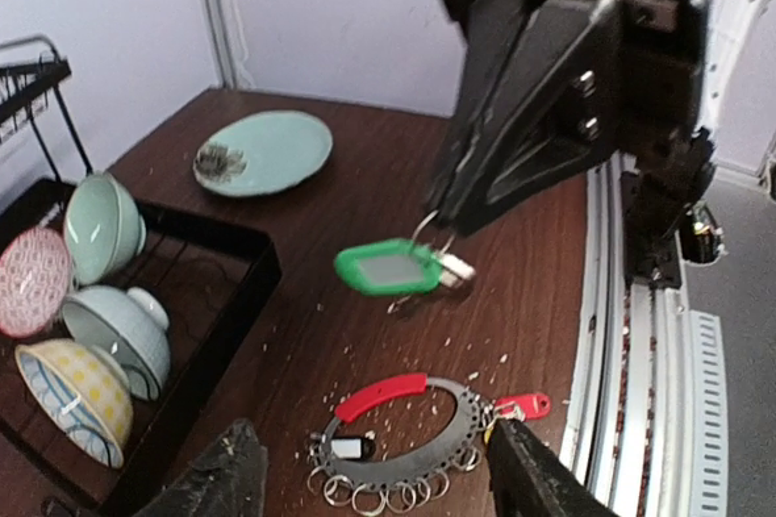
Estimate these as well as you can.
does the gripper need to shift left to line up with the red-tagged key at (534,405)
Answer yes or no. No.
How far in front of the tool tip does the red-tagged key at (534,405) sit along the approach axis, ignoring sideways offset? Still 17.1 centimetres.
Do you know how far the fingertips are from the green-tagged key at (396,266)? 6.5 centimetres.
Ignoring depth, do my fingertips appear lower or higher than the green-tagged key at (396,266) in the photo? In the photo, the fingertips appear lower than the green-tagged key at (396,266).
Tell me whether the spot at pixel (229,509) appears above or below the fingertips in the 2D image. The spot at pixel (229,509) appears below the fingertips in the 2D image.
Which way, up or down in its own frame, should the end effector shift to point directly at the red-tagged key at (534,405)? It's down in the gripper's frame.
